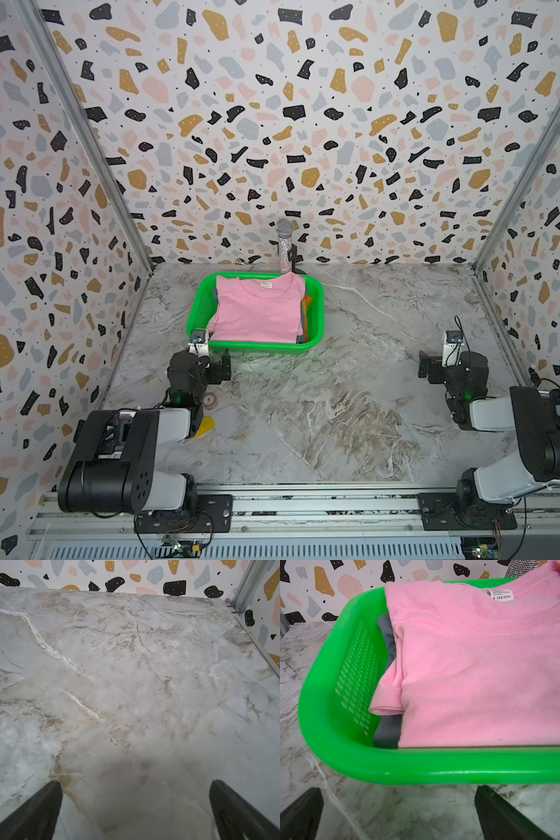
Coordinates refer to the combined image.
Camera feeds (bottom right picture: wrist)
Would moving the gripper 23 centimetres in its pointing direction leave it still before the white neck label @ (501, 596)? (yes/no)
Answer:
No
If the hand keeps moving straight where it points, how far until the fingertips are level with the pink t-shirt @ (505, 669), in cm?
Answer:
7.9 centimetres more.
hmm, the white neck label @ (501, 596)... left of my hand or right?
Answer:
Hmm, right.
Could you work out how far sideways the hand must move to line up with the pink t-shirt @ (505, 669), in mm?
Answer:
That's 97 millimetres right.
